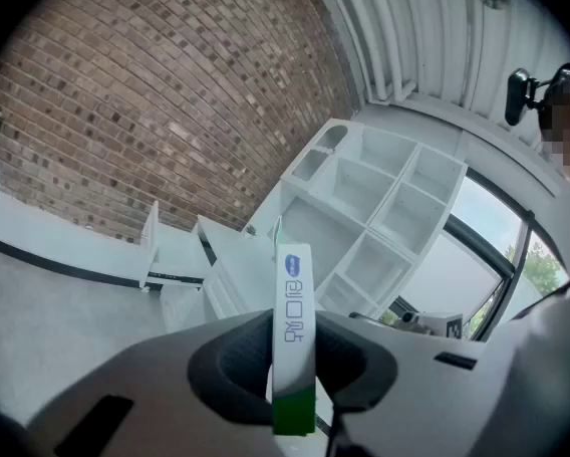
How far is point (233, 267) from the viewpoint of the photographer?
0.616 meters

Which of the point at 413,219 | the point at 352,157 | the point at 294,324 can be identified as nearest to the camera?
the point at 294,324

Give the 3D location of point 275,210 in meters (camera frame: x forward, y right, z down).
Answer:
(1.230, -0.078, -0.148)

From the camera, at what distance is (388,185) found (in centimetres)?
76.5

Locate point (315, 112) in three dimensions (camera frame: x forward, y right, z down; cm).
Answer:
(109.6, 25.0, -97.1)

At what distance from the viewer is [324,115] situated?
3.798ft

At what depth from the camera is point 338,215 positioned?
86.4cm

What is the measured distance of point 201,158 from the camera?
798 millimetres

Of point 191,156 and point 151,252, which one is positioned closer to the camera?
point 151,252

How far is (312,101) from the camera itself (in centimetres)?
101.9

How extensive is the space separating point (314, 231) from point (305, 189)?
1.151ft

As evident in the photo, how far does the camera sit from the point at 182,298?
2.316 feet

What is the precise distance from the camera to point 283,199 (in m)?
1.218

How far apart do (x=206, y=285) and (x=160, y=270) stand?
8.04 inches

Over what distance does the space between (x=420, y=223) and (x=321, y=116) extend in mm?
1151

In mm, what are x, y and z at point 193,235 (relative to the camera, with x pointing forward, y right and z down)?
(852, -564, 38)

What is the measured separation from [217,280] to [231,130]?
0.852 m

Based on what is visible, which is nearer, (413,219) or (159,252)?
(159,252)

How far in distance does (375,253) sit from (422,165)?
648 millimetres

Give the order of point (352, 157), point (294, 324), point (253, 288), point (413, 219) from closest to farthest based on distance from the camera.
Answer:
point (294, 324)
point (253, 288)
point (413, 219)
point (352, 157)

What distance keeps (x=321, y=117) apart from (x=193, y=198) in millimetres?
1225

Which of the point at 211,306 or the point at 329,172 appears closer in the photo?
the point at 211,306

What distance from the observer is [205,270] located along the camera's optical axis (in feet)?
2.166
